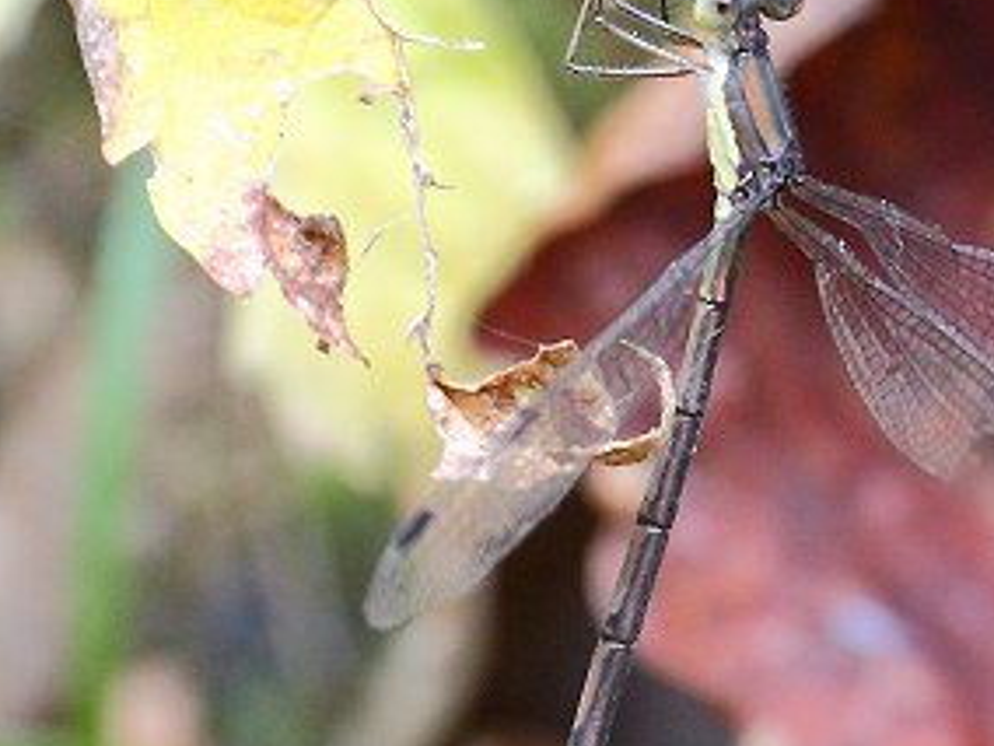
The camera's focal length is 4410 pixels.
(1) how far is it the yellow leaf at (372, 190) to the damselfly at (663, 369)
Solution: 17 millimetres.
